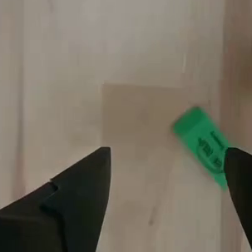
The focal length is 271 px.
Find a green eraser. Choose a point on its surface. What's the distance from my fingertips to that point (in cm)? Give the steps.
Where the fingertips would meet: pixel (171, 157), depth ≈ 10.9 cm
Green eraser: pixel (202, 145), depth ≈ 15.6 cm
Ahead = object depth − fingertip depth = 15.6 − 10.9 = 4.7 cm
Right of the fingertips ≈ 2.2 cm
Down from the fingertips ≈ 0.1 cm
Total distance = √(ahead² + right² + down²) = √(4.7² + 2.2² + 0.1²) = 5.2 cm
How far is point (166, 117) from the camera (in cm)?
15.7
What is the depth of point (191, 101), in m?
0.155
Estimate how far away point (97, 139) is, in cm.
15.8
